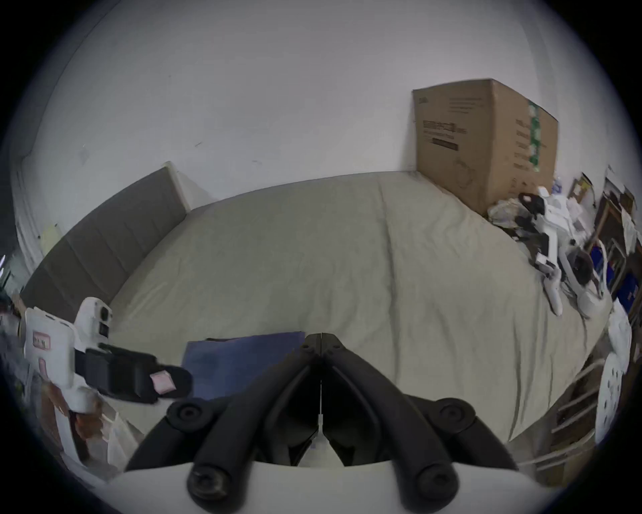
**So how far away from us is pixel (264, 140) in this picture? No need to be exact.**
Close to 88 cm.

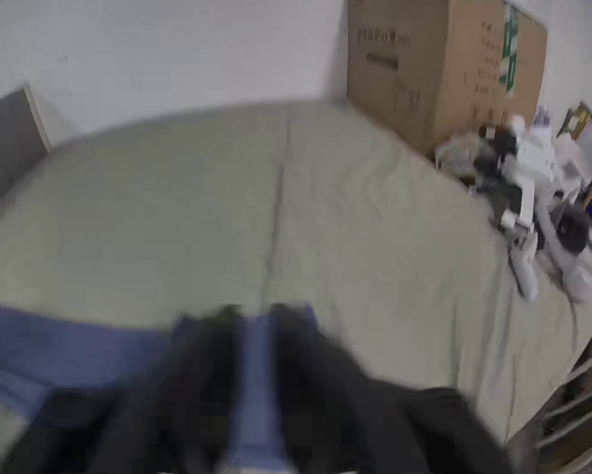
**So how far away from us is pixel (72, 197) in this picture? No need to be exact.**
Close to 47 cm.

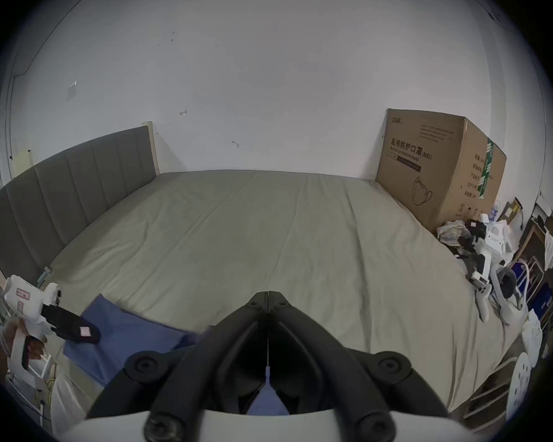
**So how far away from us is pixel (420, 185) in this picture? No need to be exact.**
Close to 63 cm.

